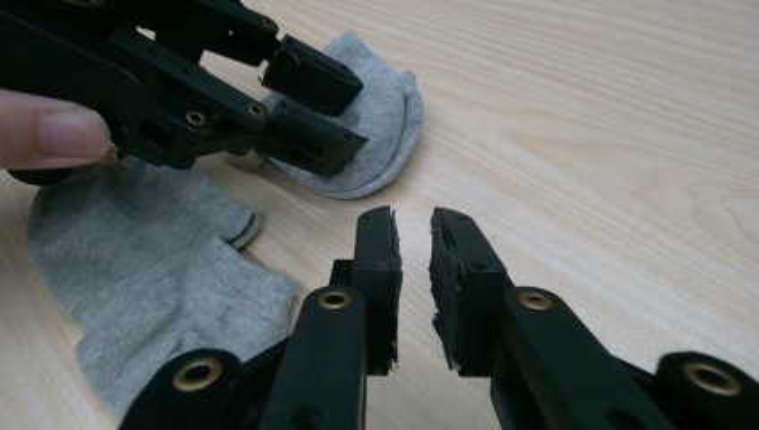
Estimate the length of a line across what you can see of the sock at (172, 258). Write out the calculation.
Physical size: about 8.5 cm
Edge pixels: (64, 309), (259, 219)
Size in the image = sqrt((259 - 64)^2 + (309 - 219)^2) = 215 px
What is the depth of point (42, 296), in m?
0.17
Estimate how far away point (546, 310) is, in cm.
6.5
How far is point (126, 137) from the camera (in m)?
0.13
